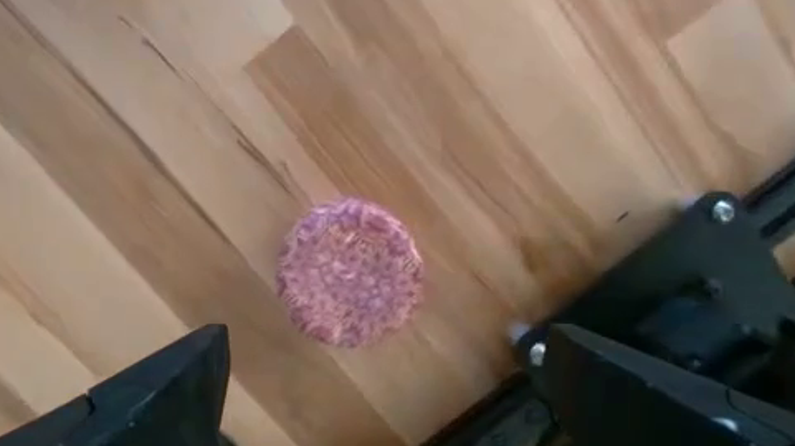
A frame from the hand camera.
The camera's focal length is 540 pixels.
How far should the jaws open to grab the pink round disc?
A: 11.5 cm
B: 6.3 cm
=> B
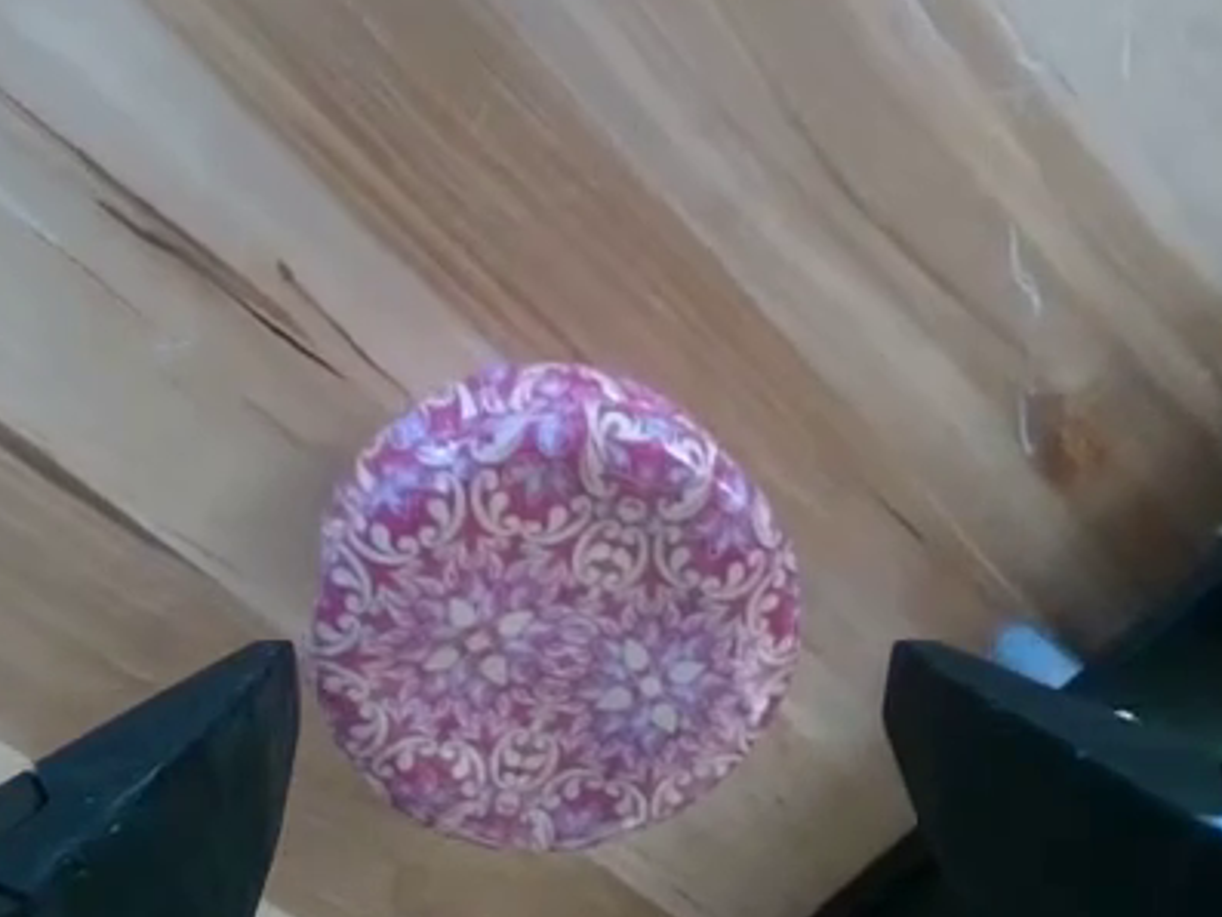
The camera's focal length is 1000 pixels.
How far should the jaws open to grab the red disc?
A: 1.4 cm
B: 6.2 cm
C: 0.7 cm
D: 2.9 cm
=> B
